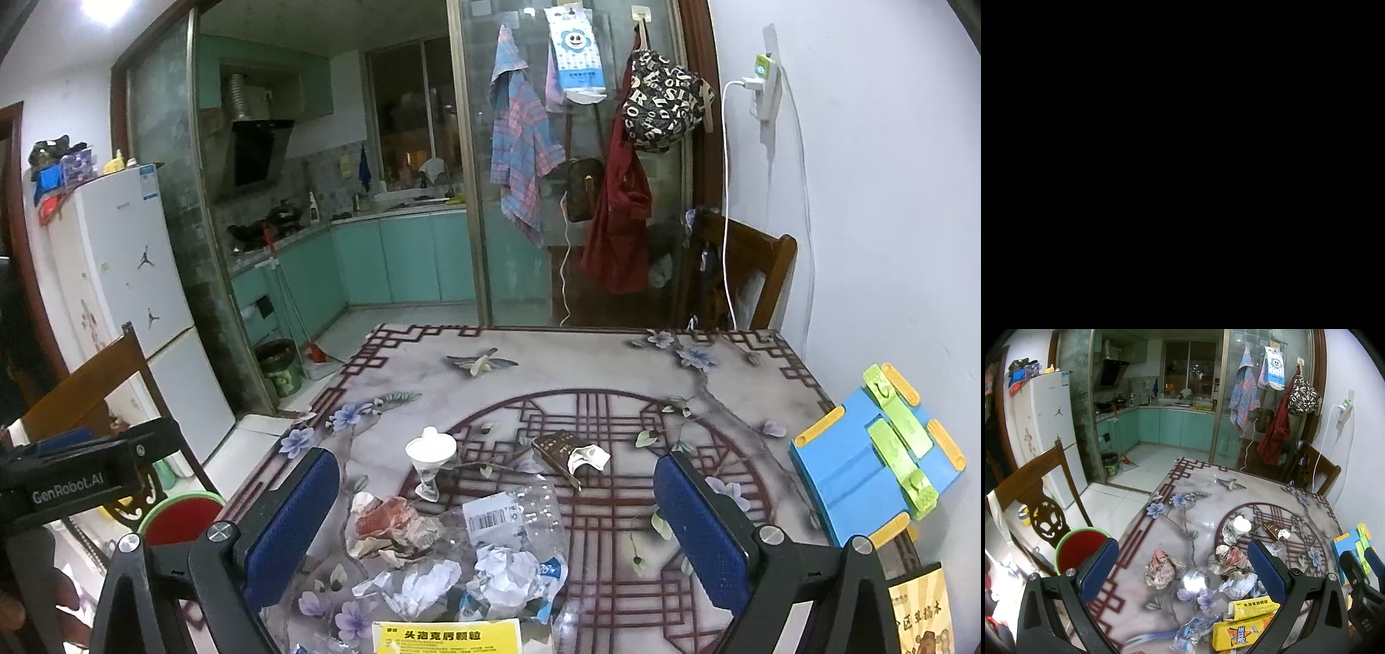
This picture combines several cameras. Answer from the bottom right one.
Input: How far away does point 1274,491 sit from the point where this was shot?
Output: about 59.9 cm
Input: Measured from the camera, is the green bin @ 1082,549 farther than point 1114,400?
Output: no
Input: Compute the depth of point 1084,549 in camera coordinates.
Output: about 49.4 cm
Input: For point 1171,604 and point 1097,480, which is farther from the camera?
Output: point 1097,480
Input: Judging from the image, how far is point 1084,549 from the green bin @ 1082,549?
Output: about 0.6 cm
